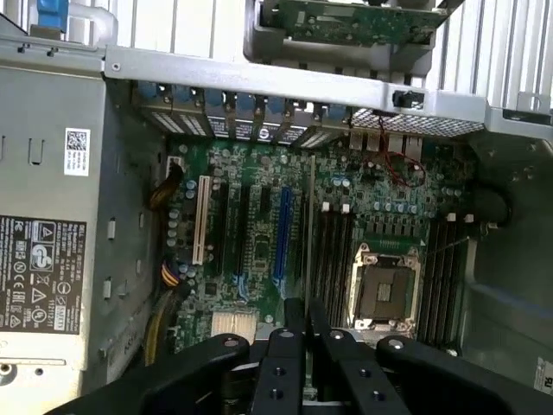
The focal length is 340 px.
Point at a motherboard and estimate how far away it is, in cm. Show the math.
Pixel: (271, 224)
Opposite edges: (164, 243), (427, 241)
Size in pixels = √((427 − 164)² + (243 − 241)²) = 263 px
Real size ≈ 27.9 cm
Distance = focal length × real size ÷ size in pixels = 340 × 27.9 ÷ 263 = 36.1 cm
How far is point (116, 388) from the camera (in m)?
0.08
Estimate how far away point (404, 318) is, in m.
0.37
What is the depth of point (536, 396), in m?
0.07
